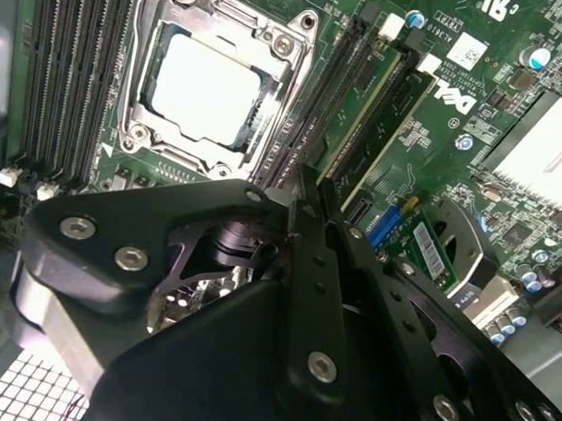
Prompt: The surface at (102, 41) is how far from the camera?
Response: 16.4 cm or so.

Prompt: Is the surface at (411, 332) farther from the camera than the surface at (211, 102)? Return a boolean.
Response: false

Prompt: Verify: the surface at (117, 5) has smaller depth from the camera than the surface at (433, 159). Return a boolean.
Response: true

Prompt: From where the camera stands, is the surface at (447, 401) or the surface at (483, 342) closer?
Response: Looks like the surface at (447, 401).

